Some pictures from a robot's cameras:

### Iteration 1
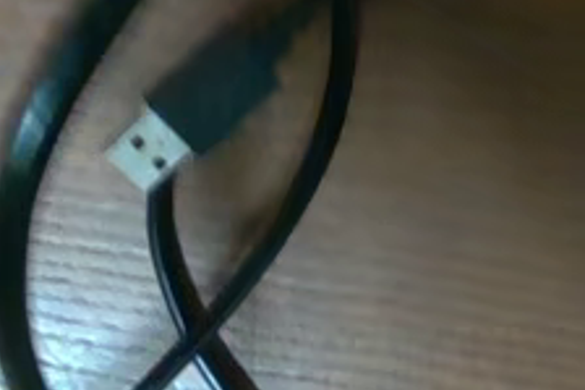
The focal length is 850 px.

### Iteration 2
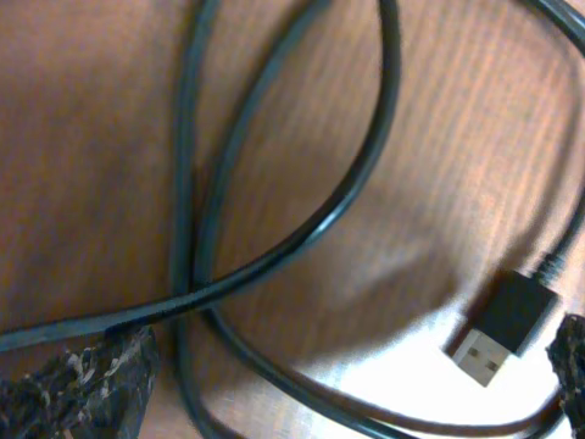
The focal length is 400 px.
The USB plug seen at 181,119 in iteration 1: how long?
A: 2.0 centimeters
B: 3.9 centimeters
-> B
